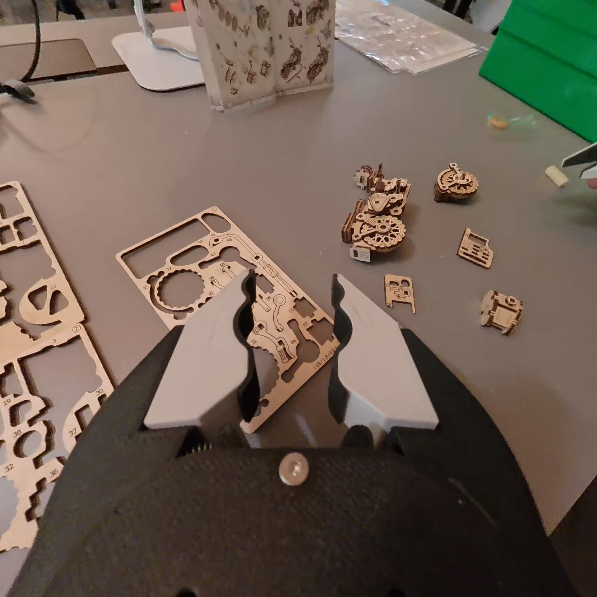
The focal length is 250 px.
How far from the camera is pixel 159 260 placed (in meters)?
0.196

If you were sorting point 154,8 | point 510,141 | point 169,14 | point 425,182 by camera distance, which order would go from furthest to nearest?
1. point 154,8
2. point 169,14
3. point 510,141
4. point 425,182

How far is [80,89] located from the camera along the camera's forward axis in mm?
296

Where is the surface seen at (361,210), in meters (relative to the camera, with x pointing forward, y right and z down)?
(0.216, 0.055, -0.076)

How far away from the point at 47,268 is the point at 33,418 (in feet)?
0.346

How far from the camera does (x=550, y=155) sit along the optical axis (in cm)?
30.8

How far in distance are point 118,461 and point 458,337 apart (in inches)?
8.10

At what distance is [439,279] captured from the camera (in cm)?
21.0

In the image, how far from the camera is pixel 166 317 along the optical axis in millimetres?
172

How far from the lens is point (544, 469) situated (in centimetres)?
15.0

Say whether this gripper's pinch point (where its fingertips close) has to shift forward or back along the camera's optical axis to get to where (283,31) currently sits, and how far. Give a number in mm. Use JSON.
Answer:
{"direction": "forward", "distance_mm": 131}

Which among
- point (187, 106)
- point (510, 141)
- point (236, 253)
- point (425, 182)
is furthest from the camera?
point (510, 141)

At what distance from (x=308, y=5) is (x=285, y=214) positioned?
258mm

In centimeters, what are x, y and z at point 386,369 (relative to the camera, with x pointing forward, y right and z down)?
(7.6, 2.7, 2.2)

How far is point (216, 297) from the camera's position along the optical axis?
0.358 ft

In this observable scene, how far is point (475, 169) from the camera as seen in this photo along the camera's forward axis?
284 mm

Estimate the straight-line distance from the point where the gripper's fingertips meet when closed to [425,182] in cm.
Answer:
20.7

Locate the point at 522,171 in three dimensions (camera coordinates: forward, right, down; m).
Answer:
(0.288, 0.258, -0.146)

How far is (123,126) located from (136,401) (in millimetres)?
329

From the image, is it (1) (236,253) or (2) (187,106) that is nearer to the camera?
(1) (236,253)

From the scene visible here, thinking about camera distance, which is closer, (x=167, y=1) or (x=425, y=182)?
(x=425, y=182)

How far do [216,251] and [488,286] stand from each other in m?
0.227

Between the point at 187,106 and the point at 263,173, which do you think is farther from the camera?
the point at 187,106

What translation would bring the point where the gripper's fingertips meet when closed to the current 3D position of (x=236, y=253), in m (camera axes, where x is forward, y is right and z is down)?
(0.053, -0.051, -0.022)

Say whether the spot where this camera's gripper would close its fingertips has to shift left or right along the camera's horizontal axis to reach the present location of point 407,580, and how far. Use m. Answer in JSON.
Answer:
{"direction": "right", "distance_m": 0.016}

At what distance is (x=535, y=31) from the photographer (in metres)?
0.325

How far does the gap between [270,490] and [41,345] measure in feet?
0.624
